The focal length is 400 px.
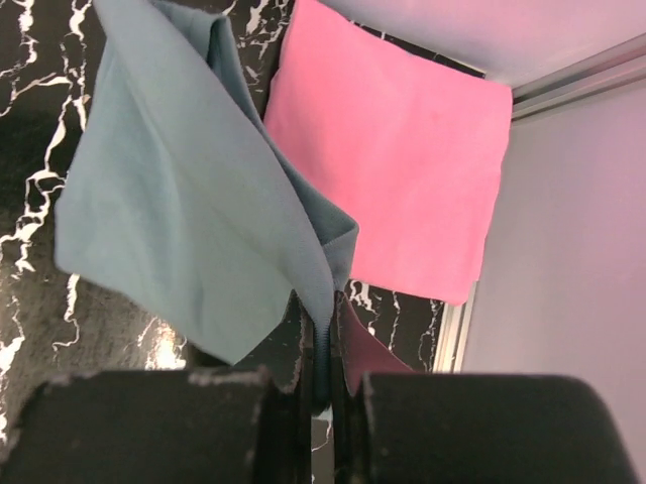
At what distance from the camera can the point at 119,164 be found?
0.240 metres

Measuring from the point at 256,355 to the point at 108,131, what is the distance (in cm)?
20.8

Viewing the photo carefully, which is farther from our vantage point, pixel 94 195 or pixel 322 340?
pixel 94 195

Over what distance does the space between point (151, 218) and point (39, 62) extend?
0.578ft

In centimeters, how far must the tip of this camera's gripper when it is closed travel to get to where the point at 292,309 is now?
3.2

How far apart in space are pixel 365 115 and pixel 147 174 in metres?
0.193

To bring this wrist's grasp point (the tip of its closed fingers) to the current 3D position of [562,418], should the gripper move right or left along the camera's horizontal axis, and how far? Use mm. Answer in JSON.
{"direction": "right", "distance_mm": 21}

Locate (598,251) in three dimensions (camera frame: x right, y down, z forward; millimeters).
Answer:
(241, 5, 347)

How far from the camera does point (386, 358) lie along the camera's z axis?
8.4 cm

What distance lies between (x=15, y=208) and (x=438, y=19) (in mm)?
385

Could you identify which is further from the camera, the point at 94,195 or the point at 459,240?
the point at 459,240

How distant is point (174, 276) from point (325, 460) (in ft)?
0.851

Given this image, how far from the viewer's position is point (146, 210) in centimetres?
24.5

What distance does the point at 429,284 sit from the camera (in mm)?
364

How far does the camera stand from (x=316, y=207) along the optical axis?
166 millimetres

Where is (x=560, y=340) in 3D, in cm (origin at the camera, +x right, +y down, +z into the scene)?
(21.8, 8.8, 36.6)

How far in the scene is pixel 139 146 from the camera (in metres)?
0.228

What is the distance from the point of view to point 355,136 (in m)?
0.343

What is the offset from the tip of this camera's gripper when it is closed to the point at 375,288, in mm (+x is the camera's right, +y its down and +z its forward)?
(51, 24, 250)

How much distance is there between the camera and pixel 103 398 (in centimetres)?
3.3

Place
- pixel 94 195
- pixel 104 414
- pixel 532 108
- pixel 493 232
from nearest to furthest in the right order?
pixel 104 414
pixel 94 195
pixel 532 108
pixel 493 232

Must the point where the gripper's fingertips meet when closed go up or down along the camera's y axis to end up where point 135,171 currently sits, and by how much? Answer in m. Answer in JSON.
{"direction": "up", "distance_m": 0.064}

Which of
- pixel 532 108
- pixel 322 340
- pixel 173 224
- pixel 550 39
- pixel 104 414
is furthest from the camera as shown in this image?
pixel 532 108

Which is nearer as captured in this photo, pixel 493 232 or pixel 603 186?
pixel 603 186

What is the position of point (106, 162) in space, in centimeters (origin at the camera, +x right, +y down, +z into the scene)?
(-13.7, -5.2, 24.3)

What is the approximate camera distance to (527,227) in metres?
0.425

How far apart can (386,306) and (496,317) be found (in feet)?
0.450
